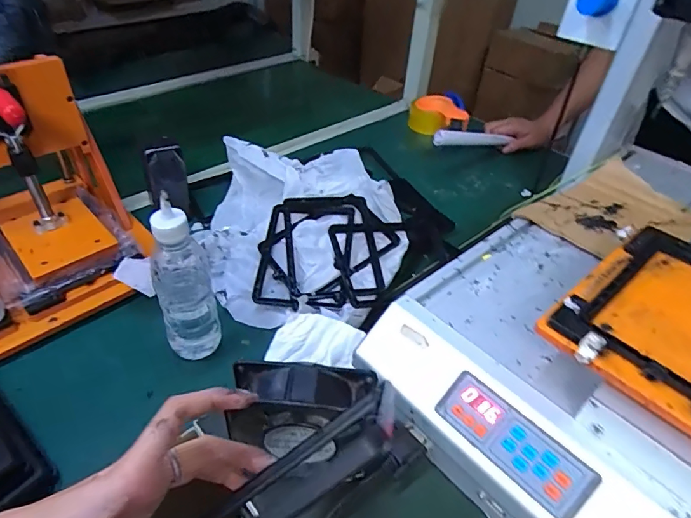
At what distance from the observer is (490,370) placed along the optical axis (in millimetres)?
380

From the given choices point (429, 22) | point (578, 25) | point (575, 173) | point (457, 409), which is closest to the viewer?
point (457, 409)

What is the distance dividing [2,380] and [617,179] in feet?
2.48

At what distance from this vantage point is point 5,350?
0.49 m

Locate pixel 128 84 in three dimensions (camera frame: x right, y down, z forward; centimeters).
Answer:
(-57.0, -46.0, 116.2)

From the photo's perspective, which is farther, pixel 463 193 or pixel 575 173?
pixel 463 193

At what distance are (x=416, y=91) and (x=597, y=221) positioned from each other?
0.67m

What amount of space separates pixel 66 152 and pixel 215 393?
1.714 feet

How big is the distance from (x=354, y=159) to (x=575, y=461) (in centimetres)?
47.3

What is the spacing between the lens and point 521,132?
95.2 centimetres

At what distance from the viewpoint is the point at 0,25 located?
1.15 meters

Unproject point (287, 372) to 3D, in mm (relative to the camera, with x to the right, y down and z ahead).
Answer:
(-48, 93, 367)

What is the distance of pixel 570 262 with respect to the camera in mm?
486

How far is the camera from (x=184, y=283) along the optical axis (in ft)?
1.52

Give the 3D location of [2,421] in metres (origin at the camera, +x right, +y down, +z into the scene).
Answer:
(-0.338, 0.160, 0.430)

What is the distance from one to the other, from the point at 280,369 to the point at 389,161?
2.106ft

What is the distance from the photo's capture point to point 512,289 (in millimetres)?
454

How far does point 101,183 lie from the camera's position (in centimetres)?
65.0

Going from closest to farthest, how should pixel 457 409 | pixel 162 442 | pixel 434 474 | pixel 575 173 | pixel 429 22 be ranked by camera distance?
1. pixel 162 442
2. pixel 457 409
3. pixel 434 474
4. pixel 575 173
5. pixel 429 22

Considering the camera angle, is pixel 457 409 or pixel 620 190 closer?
pixel 457 409

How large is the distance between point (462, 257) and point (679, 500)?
25.9 cm

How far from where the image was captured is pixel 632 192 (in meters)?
0.57

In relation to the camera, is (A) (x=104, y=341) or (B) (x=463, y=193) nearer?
(A) (x=104, y=341)
